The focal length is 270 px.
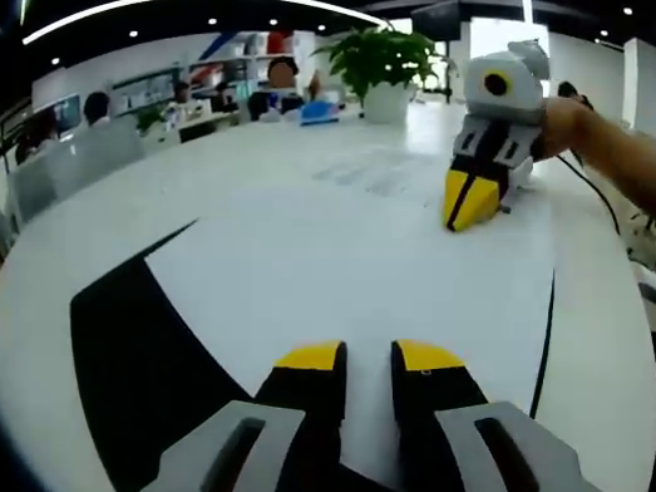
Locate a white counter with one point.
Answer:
(102,188)

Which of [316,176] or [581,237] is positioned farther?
[316,176]

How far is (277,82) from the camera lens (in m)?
1.53

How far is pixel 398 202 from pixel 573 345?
186 millimetres

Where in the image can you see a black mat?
(127,352)

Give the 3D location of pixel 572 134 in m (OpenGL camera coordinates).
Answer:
(0.268, 0.123, -0.181)

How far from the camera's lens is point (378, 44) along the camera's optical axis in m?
0.54

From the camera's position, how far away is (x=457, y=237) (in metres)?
0.18

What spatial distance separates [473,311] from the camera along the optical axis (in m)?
0.13

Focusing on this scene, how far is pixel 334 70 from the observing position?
631 mm

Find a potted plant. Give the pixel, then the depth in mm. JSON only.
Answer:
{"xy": [384, 63], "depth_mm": 575}

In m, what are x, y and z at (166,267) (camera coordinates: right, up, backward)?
(-0.139, -0.020, -0.196)

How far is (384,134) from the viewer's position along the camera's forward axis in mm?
558

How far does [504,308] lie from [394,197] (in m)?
0.15

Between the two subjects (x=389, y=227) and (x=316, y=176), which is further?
(x=316, y=176)

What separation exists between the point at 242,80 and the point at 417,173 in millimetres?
4473

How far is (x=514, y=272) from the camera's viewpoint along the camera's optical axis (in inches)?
5.67

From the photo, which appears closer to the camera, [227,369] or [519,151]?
[227,369]

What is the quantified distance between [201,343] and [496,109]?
294 mm

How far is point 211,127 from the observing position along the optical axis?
2941 mm
